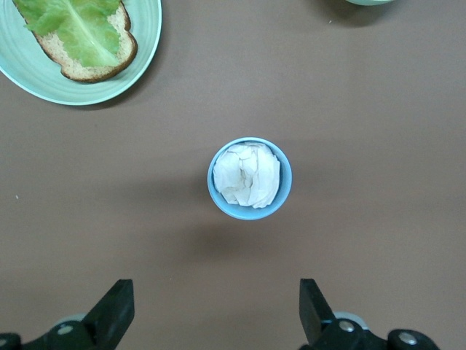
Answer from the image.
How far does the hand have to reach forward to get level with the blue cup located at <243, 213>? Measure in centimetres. About 12.1 centimetres
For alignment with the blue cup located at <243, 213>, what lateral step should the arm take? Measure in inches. Right: 0.7 inches
